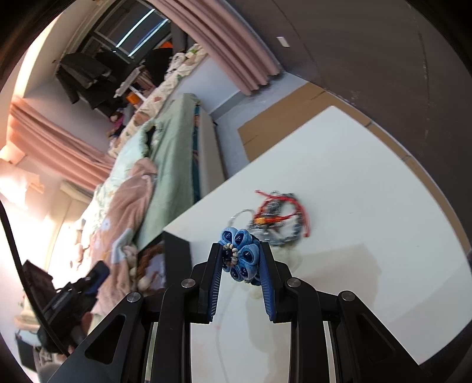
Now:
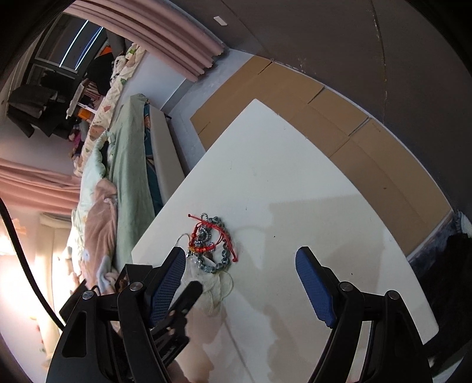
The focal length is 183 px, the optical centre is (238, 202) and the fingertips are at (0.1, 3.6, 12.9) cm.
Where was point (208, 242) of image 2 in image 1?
[279, 215]
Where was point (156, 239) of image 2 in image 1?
[195, 222]
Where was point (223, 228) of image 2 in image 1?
[298, 203]
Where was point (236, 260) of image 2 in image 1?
[308, 236]
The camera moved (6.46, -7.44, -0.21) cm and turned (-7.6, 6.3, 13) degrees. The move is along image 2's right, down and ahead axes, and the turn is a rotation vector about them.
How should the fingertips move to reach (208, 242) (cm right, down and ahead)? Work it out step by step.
In image 1: (279, 215)
Lens distortion: small
Without the rotation = (279, 215) rotated by (7.6, -6.3, -13) degrees = (258, 184)
Shift in y = 184 − 242 = -58 px
Pixels from centre = 184 − 202 = -18 px
Depth = (focal length × move down − pixels from centre × move ahead) / shift = (183 × (-7.44) − (-18) × (-0.21)) / (-58) = (-1361.52 − 3.78) / (-58) = -1365.3 / (-58) = 23.5 cm
Right of the camera ≈ -4.0 cm
Down from the camera ≈ 5.2 cm
From the fingertips = (right, down, depth) − fingertips = (-4.0, 5.2, 23.5) − (0.1, 3.6, 12.9) = (-4.1, 1.6, 10.6) cm
If I closed now, would that point be between the fingertips? no
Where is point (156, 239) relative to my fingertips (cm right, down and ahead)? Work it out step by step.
In image 1: (195, 222)
Lens distortion: too large to triangulate
Estimated depth ≈ 32.6 cm
Right of the camera ≈ -16.2 cm
Down from the camera ≈ 7.3 cm
From the fingertips = (right, down, depth) − fingertips = (-16.2, 7.3, 32.6) − (0.1, 3.6, 12.9) = (-16.3, 3.7, 19.7) cm
If I closed now, would that point be between the fingertips? no
